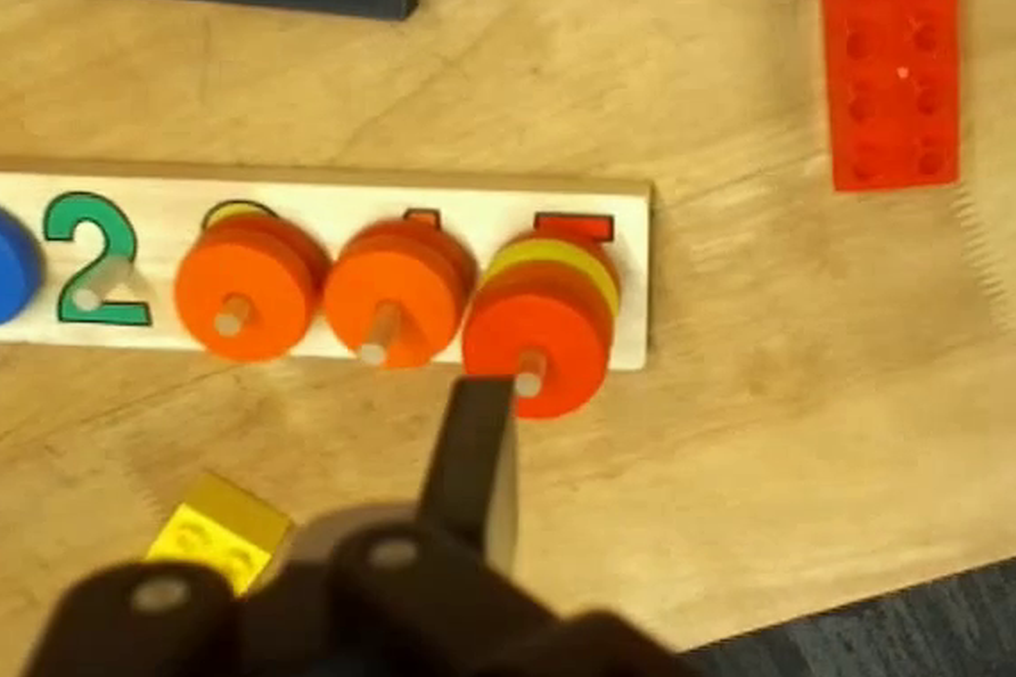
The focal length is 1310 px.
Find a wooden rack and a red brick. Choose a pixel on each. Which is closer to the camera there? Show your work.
Wooden rack: pixel (628, 289), depth ≈ 35.2 cm
Red brick: pixel (892, 56), depth ≈ 31.2 cm
Compare the depths: 31.2 < 35.2
Answer: red brick
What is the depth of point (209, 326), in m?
0.344
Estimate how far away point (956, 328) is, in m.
0.363
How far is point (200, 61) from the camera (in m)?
0.344
